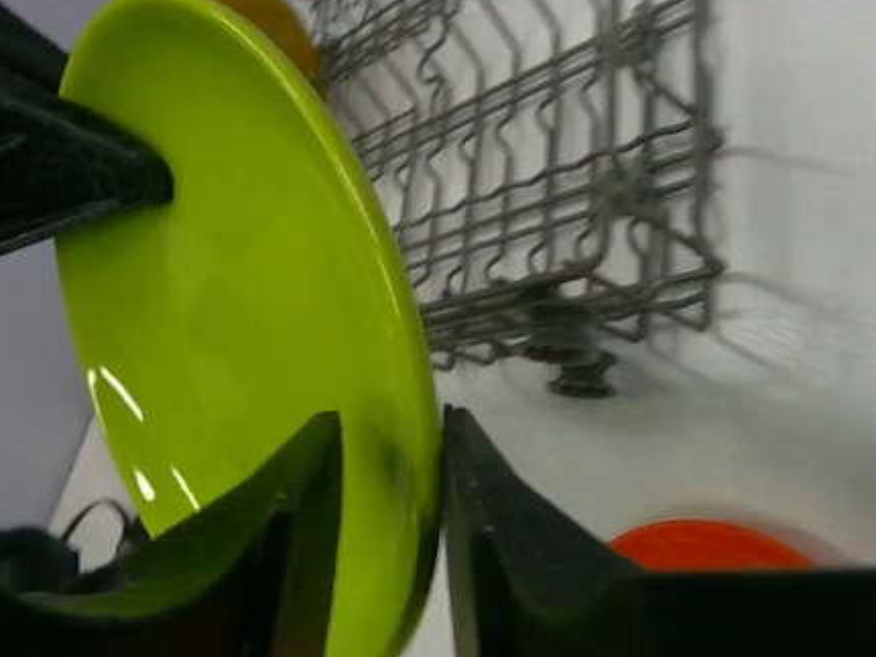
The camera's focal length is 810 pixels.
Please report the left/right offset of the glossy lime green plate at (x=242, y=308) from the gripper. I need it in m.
left 0.038 m
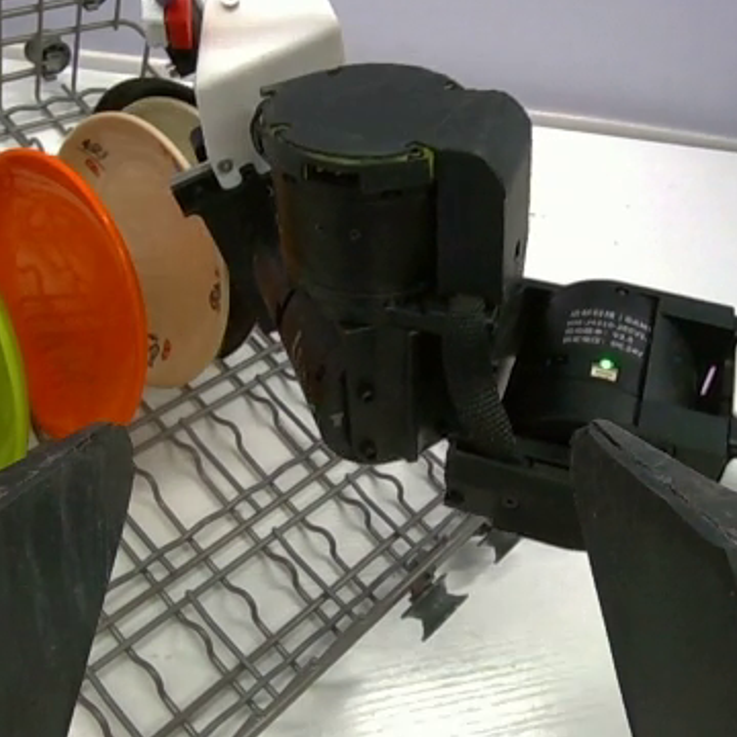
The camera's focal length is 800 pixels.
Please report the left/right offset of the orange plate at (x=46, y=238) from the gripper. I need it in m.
left 0.157 m
